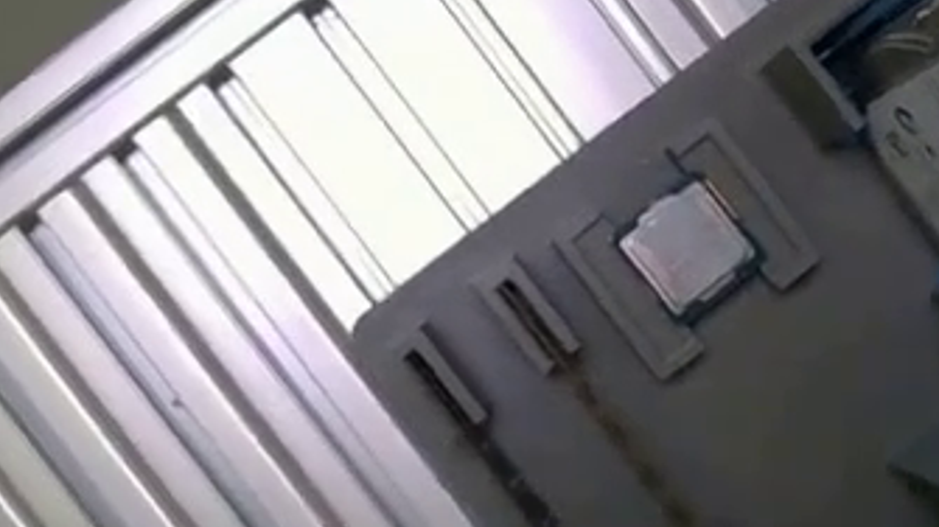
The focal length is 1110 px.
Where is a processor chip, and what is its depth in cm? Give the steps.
Location: (685, 242)
Edges: (653, 204), (725, 293)
Size in pixels = sqrt((725 - 653)^2 + (293 - 204)^2) = 114 px
Physical size: about 3.6 cm
Distance = focal length * physical size / size in pixels = 1110 * 3.6 / 114 = 35.1 cm
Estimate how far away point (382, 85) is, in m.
0.367
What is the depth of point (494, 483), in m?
0.359
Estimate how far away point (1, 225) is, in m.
0.363
